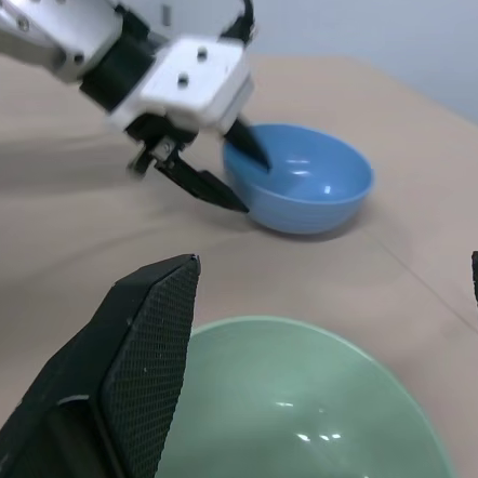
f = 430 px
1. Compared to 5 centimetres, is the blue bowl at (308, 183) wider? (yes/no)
yes
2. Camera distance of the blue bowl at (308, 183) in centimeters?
approximately 40.1 centimetres
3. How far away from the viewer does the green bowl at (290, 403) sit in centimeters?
approximately 22.4 centimetres
